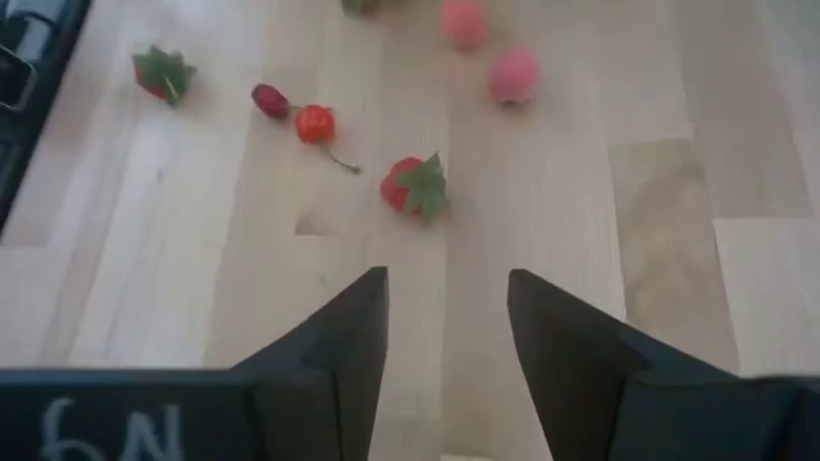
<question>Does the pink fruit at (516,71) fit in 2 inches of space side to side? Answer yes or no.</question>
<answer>Yes</answer>
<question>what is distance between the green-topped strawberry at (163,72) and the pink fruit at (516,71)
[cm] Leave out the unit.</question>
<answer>24.3</answer>
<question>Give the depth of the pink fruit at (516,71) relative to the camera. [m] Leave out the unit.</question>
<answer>0.241</answer>
